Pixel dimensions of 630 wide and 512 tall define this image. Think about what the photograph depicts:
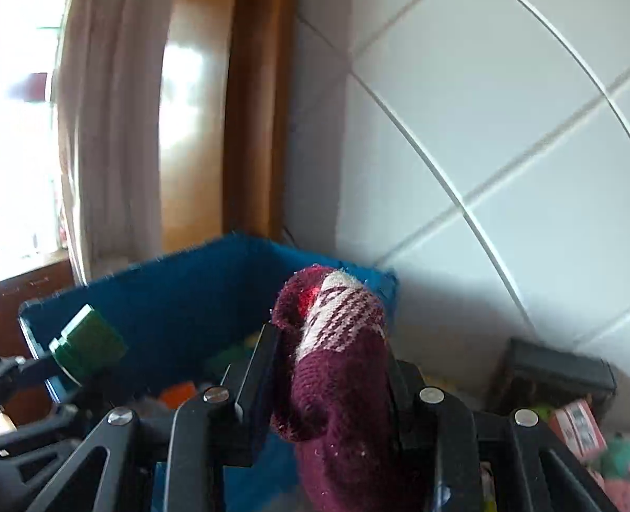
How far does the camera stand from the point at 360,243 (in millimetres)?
787

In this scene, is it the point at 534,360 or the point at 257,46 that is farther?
the point at 257,46

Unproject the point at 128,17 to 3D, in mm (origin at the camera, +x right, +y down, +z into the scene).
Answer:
(-882, -1114, 1011)

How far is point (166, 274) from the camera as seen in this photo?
2.003ft

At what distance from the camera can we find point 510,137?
0.538 m

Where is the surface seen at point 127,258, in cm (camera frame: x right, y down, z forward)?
(-89.3, 1.3, 135.6)

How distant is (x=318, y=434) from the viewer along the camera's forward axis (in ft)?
0.263

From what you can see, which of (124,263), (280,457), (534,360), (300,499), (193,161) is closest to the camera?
(280,457)

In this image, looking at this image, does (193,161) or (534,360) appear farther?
(193,161)

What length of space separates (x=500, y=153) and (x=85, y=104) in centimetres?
144.7

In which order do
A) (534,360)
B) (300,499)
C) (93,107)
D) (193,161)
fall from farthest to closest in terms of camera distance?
(93,107) → (193,161) → (534,360) → (300,499)

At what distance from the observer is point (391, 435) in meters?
0.077

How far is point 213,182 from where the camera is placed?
787 millimetres

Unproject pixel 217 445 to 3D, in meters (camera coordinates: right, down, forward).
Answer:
(-0.024, 0.046, 0.066)

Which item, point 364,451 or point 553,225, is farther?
point 553,225

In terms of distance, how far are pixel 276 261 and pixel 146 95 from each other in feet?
3.483

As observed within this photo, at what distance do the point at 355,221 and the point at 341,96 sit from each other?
0.311 metres

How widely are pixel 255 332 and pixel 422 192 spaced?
56.1 centimetres

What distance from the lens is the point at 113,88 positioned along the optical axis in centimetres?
112.5

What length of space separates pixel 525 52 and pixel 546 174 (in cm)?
26.3

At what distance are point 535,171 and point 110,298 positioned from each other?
85.9 centimetres

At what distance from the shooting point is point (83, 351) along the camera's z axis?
0.148 m

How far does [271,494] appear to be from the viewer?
0.335m
